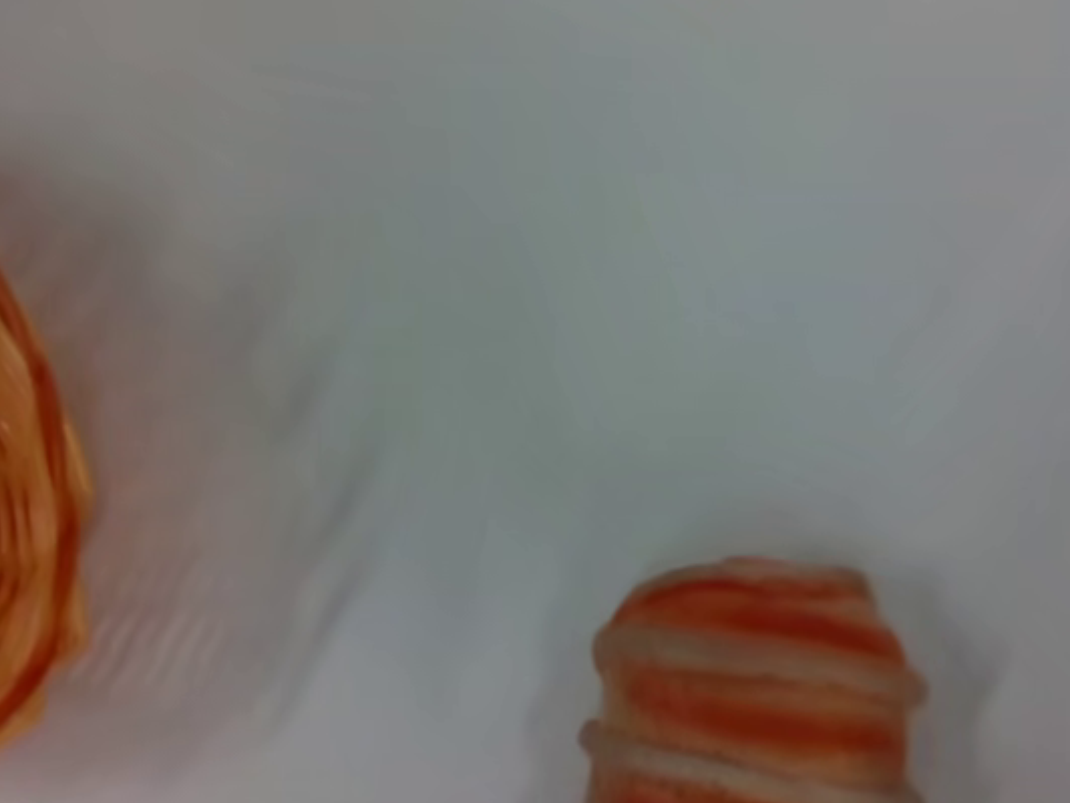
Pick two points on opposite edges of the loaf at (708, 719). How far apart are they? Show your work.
Actual span ≈ 5.7 cm
Opposite edges: (594, 719), (912, 719)
Span in pixels = 912 - 594 = 318 px
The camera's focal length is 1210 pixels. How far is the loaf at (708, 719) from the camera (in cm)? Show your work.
Distance = focal length × actual span / span in pixels = 1210 × 5.7 / 318 = 21.7 cm
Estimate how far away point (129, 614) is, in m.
0.271
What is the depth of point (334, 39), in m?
0.300
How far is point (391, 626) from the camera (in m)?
0.263
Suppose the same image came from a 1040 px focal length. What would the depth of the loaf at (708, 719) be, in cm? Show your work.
Distance = focal length × actual span / span in pixels = 1040 × 5.7 / 318 = 18.6 cm
